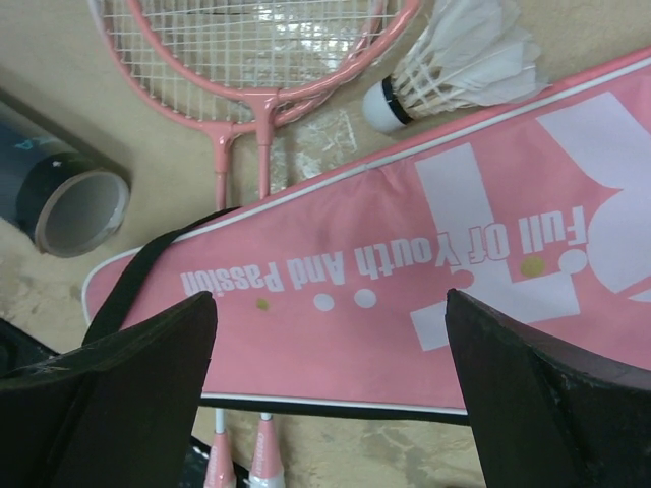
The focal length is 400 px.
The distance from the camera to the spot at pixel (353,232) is 20.9 centimeters.
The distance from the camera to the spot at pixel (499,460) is 10.0 centimeters.
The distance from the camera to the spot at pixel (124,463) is 8.4 centimeters.
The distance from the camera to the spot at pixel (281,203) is 21.7 centimeters.
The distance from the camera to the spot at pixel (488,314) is 11.3 centimeters.
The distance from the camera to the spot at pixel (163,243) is 23.8 centimeters.
